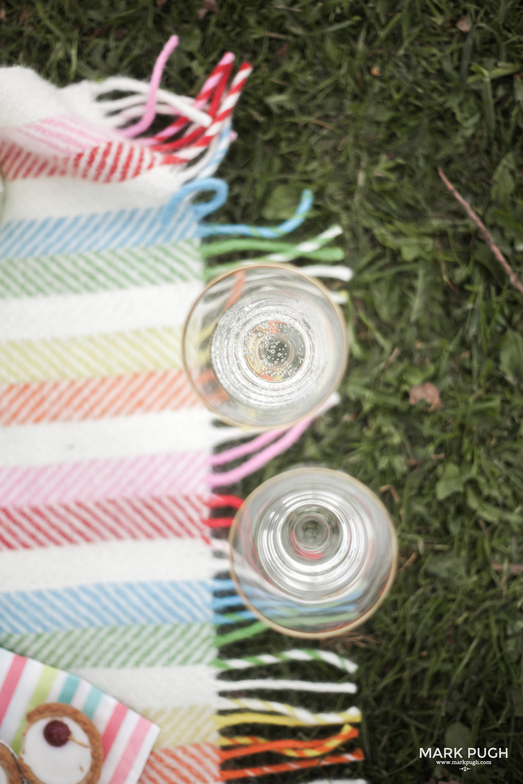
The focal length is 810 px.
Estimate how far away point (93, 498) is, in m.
0.46
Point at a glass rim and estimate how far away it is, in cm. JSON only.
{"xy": [356, 620], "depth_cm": 40.1}
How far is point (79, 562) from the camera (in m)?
0.46
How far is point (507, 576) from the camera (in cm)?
47.8
